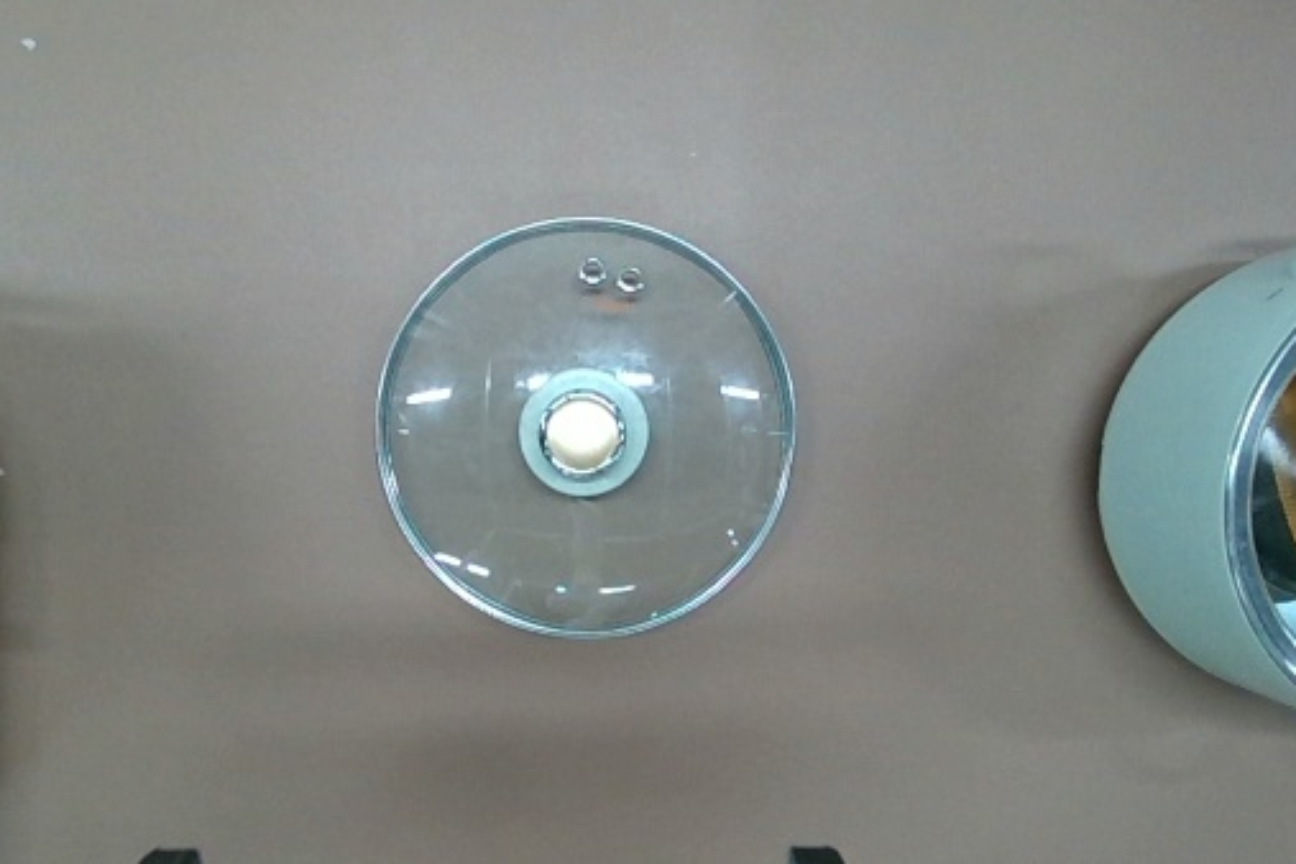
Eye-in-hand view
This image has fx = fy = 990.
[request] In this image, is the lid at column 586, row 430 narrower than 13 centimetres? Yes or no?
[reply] No.
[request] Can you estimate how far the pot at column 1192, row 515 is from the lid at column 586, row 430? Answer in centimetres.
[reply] 29.6
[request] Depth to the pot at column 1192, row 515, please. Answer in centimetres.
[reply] 46.8
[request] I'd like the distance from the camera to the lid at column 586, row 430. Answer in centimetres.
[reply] 52.6
